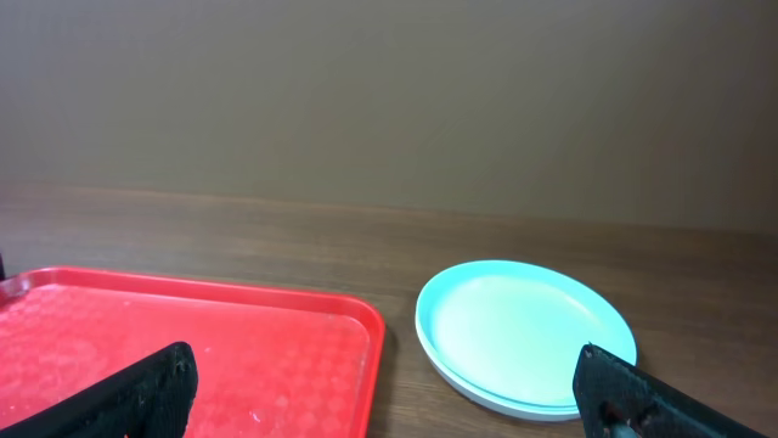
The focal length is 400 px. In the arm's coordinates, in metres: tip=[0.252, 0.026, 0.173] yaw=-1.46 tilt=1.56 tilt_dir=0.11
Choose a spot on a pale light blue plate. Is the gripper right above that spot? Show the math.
Pale light blue plate: pixel (508, 316)
Going straight down, the gripper lands: below the image
Gap right in the image: about 0.122 m
Gap up in the image: about 0.236 m
Image right, in the arm's axes = (cos(yaw), sin(yaw)) = (cos(-1.46), sin(-1.46)) = (0.111, -0.994)
Image up, in the arm's axes = (-sin(yaw), cos(yaw)) = (0.994, 0.111)
Move = gap right * image right + gap up * image up = 0.122 * (0.111, -0.994) + 0.236 * (0.994, 0.111) = (0.248, -0.095) m
Target = tip + move = (0.252, 0.026) + (0.248, -0.095) = (0.500, -0.069) m
Length of the move = sqrt(0.248^2 + (-0.095)^2) = 0.266 m
Lined up (within 0.02 m)? 0.266 >= 0.02, so no
